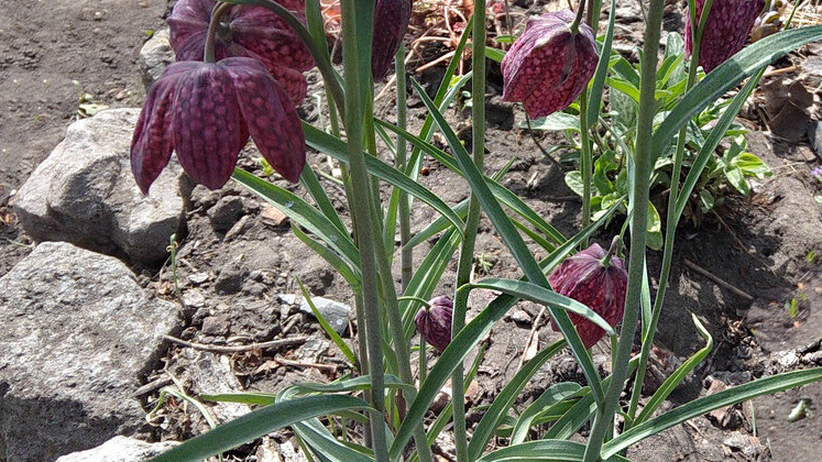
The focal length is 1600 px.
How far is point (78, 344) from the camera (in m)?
0.726
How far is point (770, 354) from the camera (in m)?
0.744
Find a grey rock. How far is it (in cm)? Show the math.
Position in the image: (102, 193)
Edges: (39, 166), (179, 230)
Apparent span = √((179 - 39)² + (230 - 166)²) = 154 px
Physical span ≈ 7.9 cm
Distance from the camera = focal length · physical span / apparent span = 1600 · 7.9 / 154 = 82.1 cm
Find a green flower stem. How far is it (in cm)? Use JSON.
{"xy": [478, 153], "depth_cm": 51.3}
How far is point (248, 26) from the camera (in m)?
0.477
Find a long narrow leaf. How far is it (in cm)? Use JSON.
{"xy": [209, 447], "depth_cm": 46.1}
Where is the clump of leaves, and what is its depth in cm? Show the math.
Position in the image: (623, 128)
Edges: (535, 121), (768, 169)
Apparent span = √((768 - 535)² + (169 - 121)²) = 238 px
Physical span ≈ 11.9 cm
Distance from the camera = focal length · physical span / apparent span = 1600 · 11.9 / 238 = 80.0 cm
